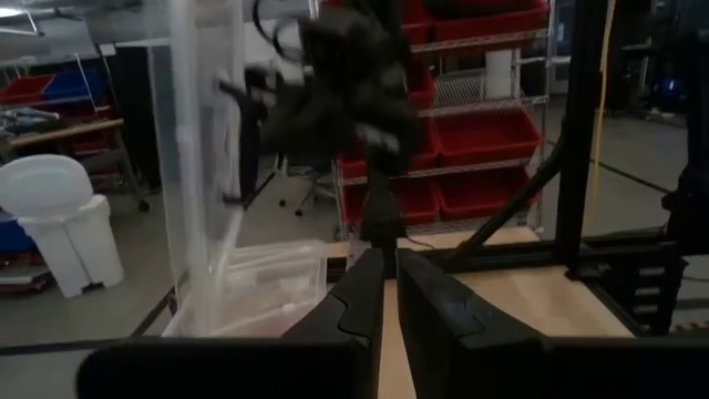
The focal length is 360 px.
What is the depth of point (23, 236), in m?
2.258
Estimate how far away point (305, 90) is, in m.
0.328
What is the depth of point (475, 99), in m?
2.133
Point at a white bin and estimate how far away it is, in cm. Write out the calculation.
Position in the image: (60, 226)
Endpoints: (22, 157), (112, 285)
Apparent span = √((112 - 22)² + (285 - 157)²) = 156 px
Physical span ≈ 94.9 cm
Distance from the camera = focal length · physical span / apparent span = 360 · 94.9 / 156 = 219.0 cm
